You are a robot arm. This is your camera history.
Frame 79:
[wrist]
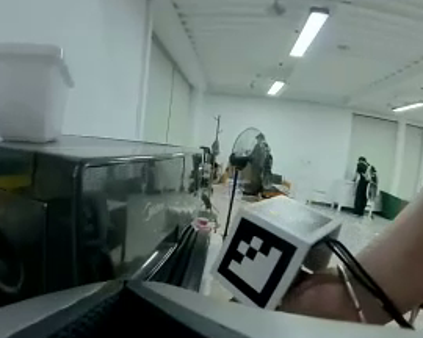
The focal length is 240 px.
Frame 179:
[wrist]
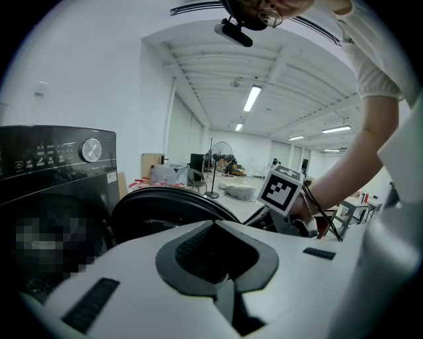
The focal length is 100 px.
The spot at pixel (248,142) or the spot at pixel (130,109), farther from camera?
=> That would be the spot at pixel (248,142).
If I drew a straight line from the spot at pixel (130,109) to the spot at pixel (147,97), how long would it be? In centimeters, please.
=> It comes to 42 cm.
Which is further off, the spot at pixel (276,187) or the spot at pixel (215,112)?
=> The spot at pixel (215,112) is farther.
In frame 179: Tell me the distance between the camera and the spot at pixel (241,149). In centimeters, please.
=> 550 cm.
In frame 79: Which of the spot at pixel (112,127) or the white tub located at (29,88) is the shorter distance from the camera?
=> the white tub located at (29,88)
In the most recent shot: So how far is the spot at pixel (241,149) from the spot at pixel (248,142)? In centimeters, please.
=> Close to 61 cm.
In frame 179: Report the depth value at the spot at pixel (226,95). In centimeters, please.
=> Roughly 265 cm.
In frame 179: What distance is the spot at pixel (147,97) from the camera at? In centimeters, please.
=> Roughly 123 cm from the viewpoint.
